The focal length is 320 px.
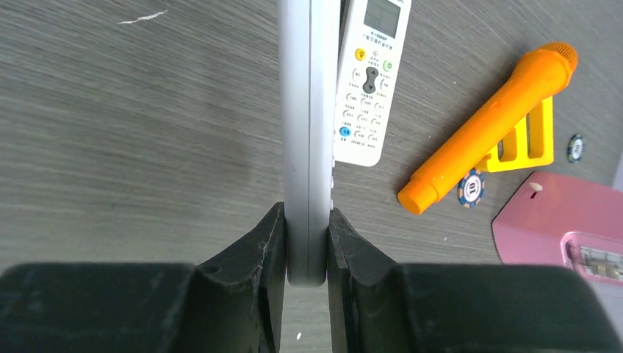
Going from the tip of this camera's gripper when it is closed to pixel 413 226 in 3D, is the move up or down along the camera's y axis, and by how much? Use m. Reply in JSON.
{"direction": "down", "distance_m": 0.029}

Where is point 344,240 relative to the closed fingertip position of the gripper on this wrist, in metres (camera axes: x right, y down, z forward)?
(0.013, 0.003, -0.049)

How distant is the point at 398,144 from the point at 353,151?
0.066 m

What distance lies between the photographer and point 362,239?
0.328 ft

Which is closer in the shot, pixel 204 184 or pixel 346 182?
pixel 204 184

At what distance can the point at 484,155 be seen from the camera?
11.22 inches

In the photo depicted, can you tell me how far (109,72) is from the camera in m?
0.167

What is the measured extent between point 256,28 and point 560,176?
1.228 feet

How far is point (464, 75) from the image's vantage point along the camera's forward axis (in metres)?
0.301

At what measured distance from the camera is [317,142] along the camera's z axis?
107mm

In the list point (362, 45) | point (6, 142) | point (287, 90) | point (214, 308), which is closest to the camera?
point (214, 308)

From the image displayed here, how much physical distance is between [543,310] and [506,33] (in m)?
0.377

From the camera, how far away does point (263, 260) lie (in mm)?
85

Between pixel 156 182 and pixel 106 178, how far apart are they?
0.025 metres

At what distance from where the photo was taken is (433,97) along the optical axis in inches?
11.22

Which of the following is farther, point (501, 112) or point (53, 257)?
point (501, 112)

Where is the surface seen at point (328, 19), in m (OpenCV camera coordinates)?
(0.005, -0.047, 0.094)

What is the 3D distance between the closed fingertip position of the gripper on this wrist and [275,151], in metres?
0.081

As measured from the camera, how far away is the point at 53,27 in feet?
0.505

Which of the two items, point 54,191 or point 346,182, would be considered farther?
point 346,182

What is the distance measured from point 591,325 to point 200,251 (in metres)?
0.203

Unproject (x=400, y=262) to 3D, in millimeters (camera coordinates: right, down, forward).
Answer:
(80, 78, 294)

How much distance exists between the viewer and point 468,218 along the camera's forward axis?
33.6 centimetres

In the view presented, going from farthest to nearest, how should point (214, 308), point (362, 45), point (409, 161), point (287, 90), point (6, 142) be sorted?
point (409, 161), point (362, 45), point (6, 142), point (287, 90), point (214, 308)

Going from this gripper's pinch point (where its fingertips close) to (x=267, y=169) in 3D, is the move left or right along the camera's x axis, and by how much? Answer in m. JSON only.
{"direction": "left", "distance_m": 0.029}

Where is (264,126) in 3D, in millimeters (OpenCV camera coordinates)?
(-33, -34, 213)

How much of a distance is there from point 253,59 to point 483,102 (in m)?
0.242
